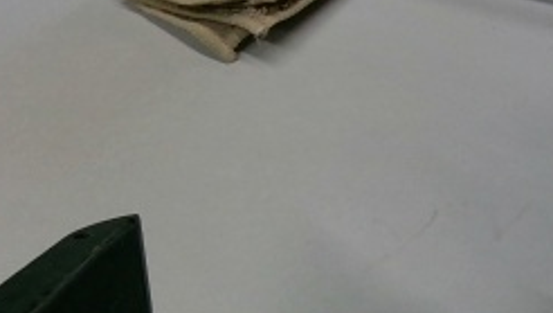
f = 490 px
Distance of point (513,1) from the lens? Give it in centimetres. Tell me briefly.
In this image, the depth of point (513,1) is roughly 19.0cm.
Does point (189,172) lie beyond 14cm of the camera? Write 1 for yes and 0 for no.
1
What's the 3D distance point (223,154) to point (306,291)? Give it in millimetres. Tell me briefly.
The straight-line distance between point (223,154) and point (306,291) is 69mm.
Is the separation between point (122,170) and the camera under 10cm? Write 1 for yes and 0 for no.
0
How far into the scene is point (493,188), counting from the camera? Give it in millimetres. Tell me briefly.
Along the camera's viewing axis, point (493,188) is 136mm out.
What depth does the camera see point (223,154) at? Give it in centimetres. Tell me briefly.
Point (223,154) has a depth from the camera of 18.4cm.
